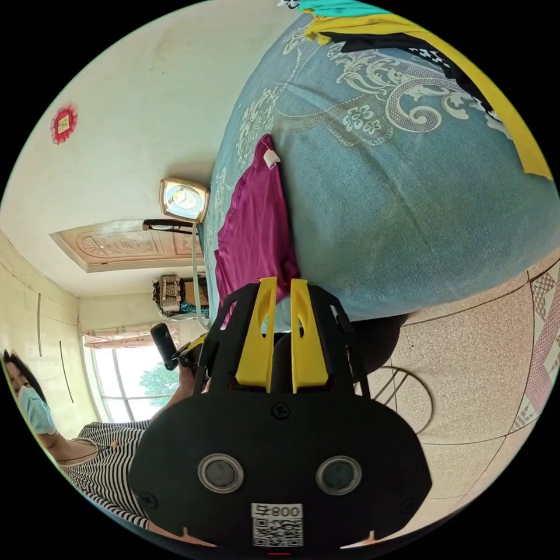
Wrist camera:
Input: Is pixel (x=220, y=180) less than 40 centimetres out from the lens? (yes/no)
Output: no
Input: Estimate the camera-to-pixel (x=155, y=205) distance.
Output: approx. 102.4 centimetres
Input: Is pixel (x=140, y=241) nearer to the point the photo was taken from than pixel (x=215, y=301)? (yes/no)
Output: no
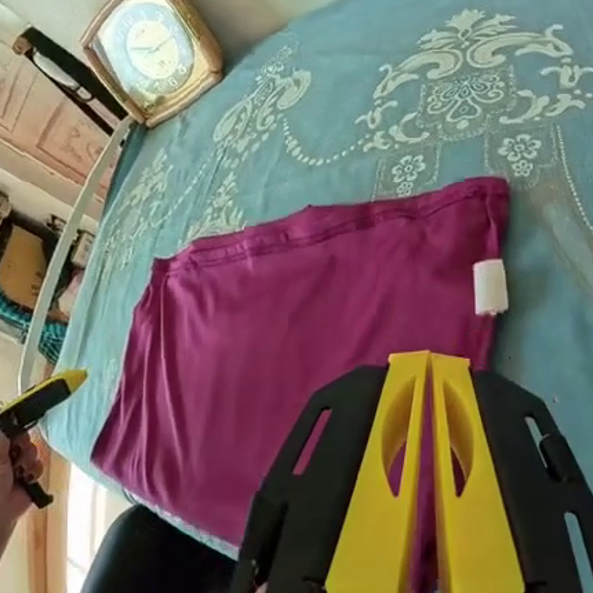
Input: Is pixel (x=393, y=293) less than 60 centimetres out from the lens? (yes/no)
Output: yes
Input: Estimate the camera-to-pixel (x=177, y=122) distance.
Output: approx. 105.0 centimetres
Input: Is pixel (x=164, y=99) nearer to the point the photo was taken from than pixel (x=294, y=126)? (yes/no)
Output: no
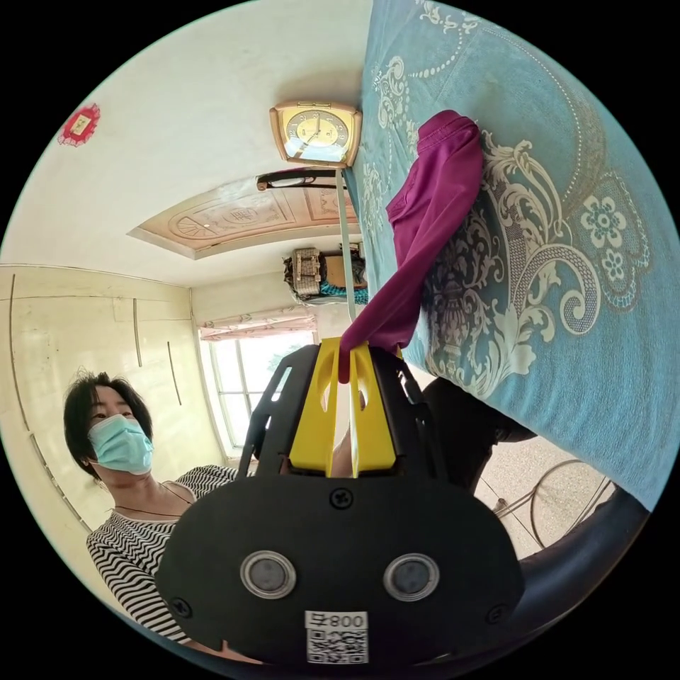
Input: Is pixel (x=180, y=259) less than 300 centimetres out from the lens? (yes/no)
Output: yes
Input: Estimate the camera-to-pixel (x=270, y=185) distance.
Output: approx. 101.2 centimetres
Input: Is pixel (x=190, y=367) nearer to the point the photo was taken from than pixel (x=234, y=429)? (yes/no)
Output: yes
